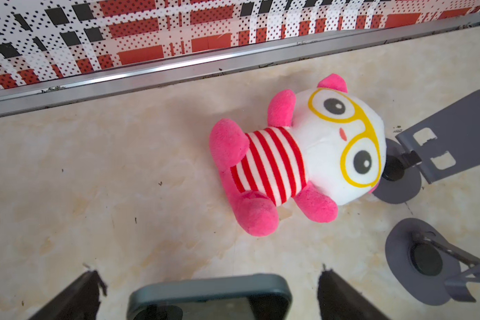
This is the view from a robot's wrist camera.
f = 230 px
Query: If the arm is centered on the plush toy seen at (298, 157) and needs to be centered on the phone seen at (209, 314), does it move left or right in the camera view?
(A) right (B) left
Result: B
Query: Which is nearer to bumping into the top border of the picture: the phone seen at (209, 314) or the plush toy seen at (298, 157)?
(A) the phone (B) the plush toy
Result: B
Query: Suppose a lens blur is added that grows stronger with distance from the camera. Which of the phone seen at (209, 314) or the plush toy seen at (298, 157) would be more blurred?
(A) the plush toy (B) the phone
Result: A
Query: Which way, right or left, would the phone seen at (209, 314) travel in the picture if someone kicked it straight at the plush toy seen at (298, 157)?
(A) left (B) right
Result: B
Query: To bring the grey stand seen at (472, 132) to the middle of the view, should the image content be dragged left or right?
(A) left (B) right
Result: A
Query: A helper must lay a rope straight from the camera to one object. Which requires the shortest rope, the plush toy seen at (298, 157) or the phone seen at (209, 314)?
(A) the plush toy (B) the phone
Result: B
